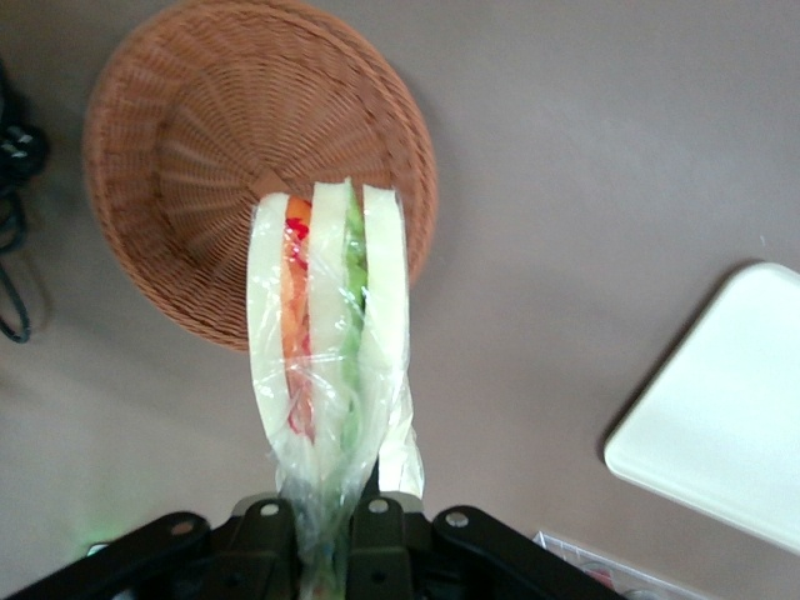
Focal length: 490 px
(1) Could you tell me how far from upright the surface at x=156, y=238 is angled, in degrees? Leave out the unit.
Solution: 33
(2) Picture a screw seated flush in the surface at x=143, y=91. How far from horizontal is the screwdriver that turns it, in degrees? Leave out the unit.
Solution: 30
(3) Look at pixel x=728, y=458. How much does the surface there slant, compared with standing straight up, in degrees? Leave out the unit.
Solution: 89
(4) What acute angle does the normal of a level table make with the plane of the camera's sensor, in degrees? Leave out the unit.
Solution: 69
